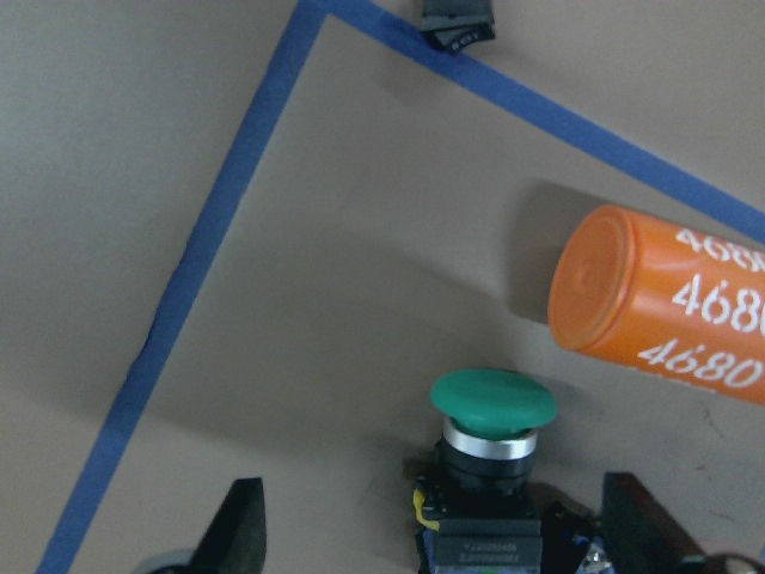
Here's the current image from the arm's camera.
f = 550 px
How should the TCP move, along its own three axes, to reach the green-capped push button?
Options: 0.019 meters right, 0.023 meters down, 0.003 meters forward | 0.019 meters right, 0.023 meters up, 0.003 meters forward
0.019 meters right, 0.023 meters up, 0.003 meters forward
